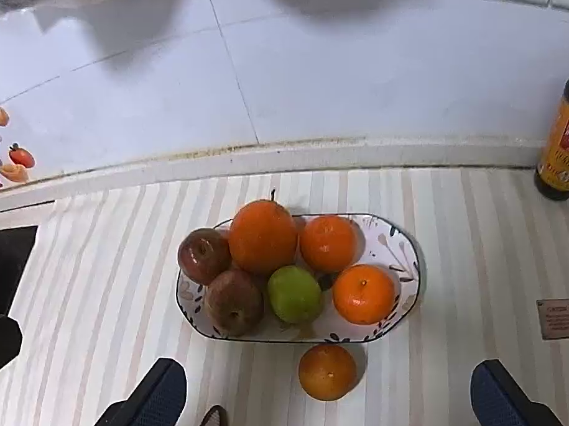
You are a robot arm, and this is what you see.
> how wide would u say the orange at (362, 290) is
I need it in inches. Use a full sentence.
From the image, the width of the orange at (362, 290) is estimated at 2.4 inches.
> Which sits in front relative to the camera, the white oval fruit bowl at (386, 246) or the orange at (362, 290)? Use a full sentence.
When the white oval fruit bowl at (386, 246) and the orange at (362, 290) are compared by distance to the camera, the closer is the orange.
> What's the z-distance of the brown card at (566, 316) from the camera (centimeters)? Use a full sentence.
The camera sees the brown card at (566, 316) at a depth of 38.1 centimeters.
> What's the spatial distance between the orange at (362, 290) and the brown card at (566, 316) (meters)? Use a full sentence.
From the orange at (362, 290) to the brown card at (566, 316) it is 0.246 meters.
